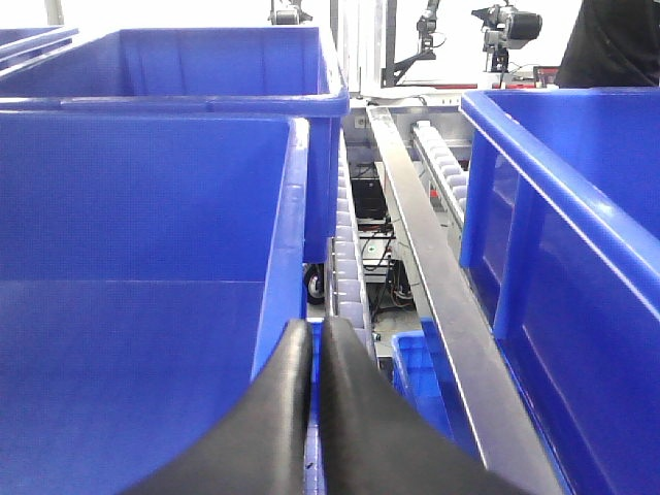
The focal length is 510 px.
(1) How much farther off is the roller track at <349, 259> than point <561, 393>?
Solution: Approx. 22.2 cm.
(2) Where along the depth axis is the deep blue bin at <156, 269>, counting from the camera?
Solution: Approx. 46.9 cm.
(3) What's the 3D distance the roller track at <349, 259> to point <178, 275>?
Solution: Approx. 17.6 cm.
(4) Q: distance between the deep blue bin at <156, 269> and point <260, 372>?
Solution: Approx. 40.6 cm.
